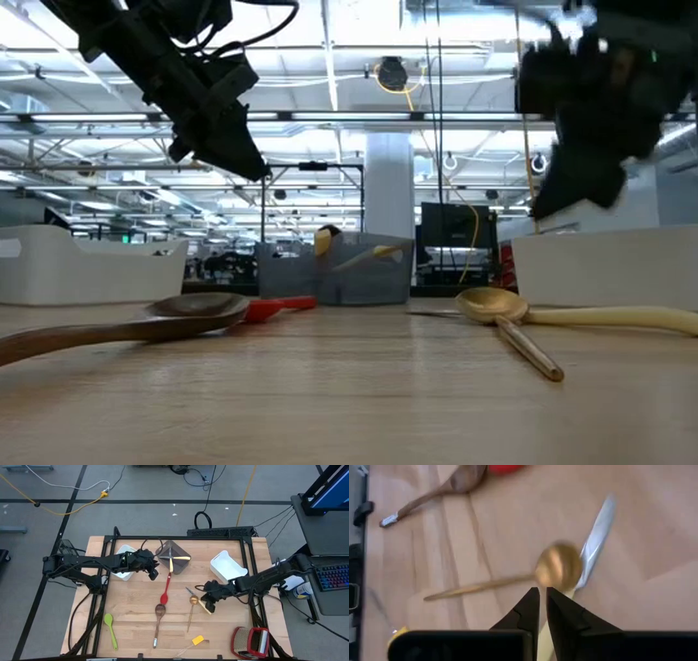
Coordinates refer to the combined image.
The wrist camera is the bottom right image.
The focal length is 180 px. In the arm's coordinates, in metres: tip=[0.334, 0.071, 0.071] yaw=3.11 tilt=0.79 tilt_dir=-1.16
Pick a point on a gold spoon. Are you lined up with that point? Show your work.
Gold spoon: at (558, 567)
Spot straight below the gripper: (566, 605)
Offset right in the picture: about -0.001 m
Offset up in the picture: about 0.033 m
Picture right, in the arm's axes = (cos(yaw), sin(yaw)) = (cos(3.11), sin(3.11)) = (-1.000, 0.032)
Picture up, in the arm's axes = (-sin(yaw), cos(yaw)) = (-0.032, -1.000)
Move = offset right * picture right + offset up * picture up = -0.001 * (-1.000, 0.032) + 0.033 * (-0.032, -1.000) = (0.000, -0.033) m
New position = tip + move = (0.334, 0.071) + (0.000, -0.033) = (0.334, 0.038) m
Length of the move = sqrt(0.000^2 + (-0.033)^2) = 0.033 m
Lined up (within 0.02 m)? 0.033 >= 0.02, so no
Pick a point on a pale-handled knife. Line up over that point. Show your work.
Pale-handled knife: at (597, 536)
Spot straight below the gripper: (566, 605)
Offset right in the picture: about 0.037 m
Offset up in the picture: about 0.070 m
Picture right, in the arm's axes = (cos(yaw), sin(yaw)) = (cos(3.11), sin(3.11)) = (-1.000, 0.032)
Picture up, in the arm's axes = (-sin(yaw), cos(yaw)) = (-0.032, -1.000)
Move = offset right * picture right + offset up * picture up = 0.037 * (-1.000, 0.032) + 0.070 * (-0.032, -1.000) = (-0.039, -0.069) m
New position = tip + move = (0.334, 0.071) + (-0.039, -0.069) = (0.295, 0.002) m
Length of the move = sqrt((-0.039)^2 + (-0.069)^2) = 0.079 m
Lined up already (within 0.02 m)? 0.079 >= 0.02, so no
